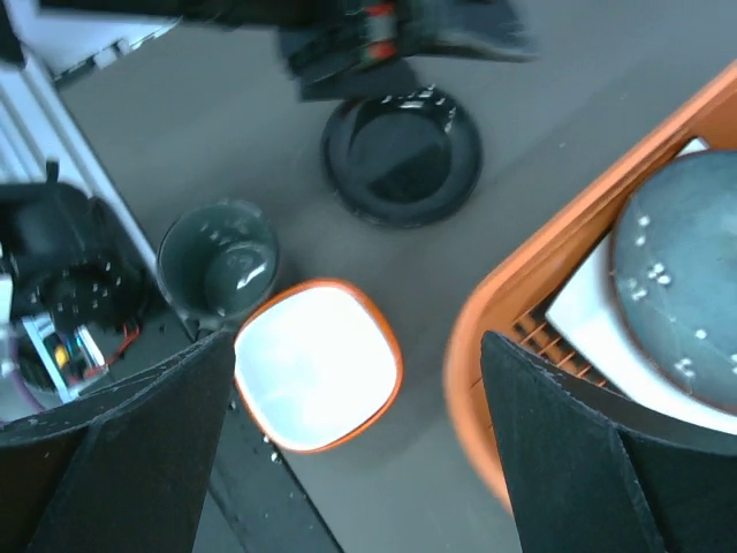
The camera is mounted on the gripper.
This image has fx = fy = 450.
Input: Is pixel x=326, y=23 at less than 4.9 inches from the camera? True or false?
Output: false
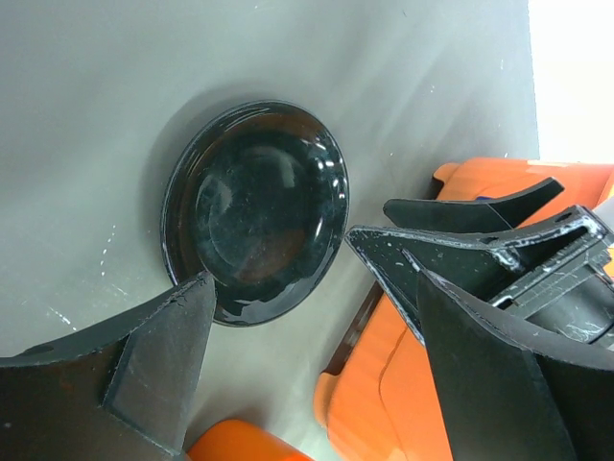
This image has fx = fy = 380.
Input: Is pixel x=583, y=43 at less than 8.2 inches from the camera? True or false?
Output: false
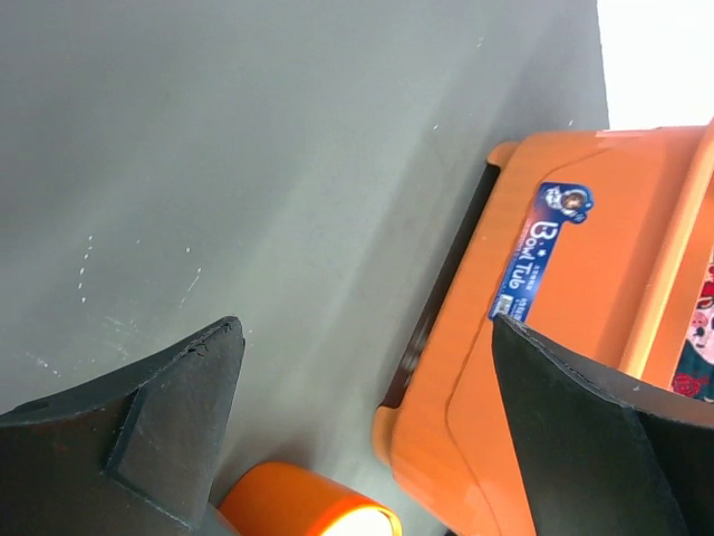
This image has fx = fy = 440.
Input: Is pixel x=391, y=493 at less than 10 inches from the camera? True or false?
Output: false
